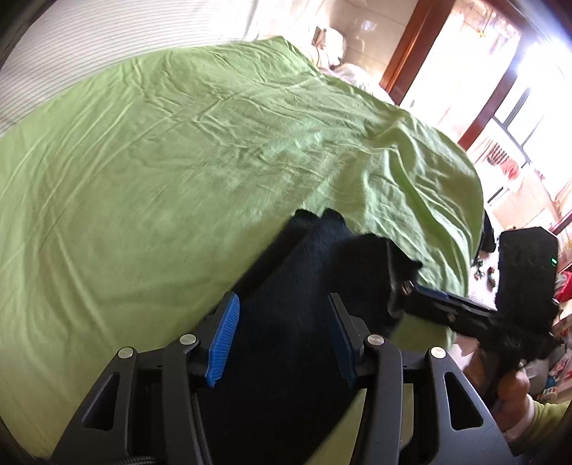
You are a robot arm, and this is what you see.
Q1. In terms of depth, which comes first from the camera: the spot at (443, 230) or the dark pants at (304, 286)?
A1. Pretty sure it's the dark pants at (304, 286).

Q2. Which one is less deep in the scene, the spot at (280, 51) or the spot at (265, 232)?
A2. The spot at (265, 232) is in front.

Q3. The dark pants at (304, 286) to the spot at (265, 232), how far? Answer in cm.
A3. Close to 6.2 centimetres.

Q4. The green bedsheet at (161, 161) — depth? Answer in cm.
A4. 19.4 centimetres or so.

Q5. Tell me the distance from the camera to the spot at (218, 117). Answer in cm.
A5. 24.0 centimetres or so.

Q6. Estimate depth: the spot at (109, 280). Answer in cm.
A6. Maybe 13.5 centimetres.

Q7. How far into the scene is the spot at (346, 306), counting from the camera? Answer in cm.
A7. Somewhere near 13.7 centimetres.

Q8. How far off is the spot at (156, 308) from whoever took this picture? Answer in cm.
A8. About 13.5 centimetres.

